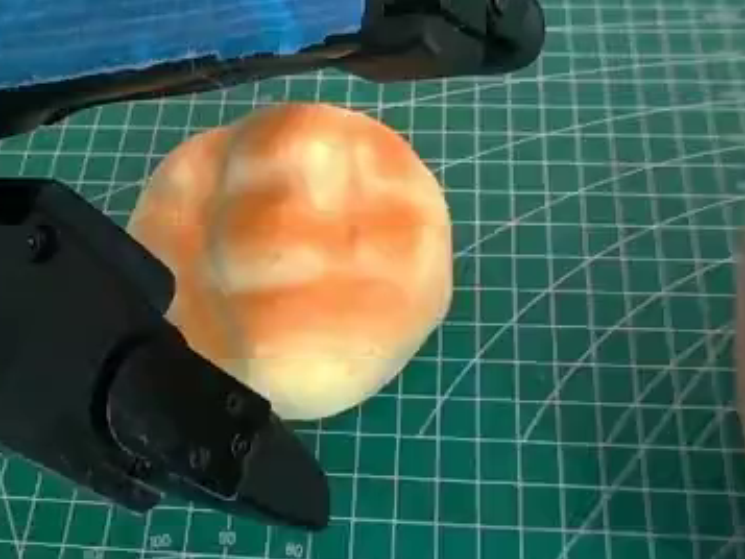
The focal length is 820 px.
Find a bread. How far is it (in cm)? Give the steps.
Pixel: (297, 222)
Opposite edges: (211, 132), (398, 370)
Size in the image = √((398 - 211)² + (370 - 132)²) = 303 px
Physical size ≈ 7.0 cm
Distance = focal length · physical size / size in the image = 820 · 7.0 / 303 = 18.9 cm
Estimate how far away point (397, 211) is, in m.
0.181
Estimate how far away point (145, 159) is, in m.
0.244
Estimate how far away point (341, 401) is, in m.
0.184
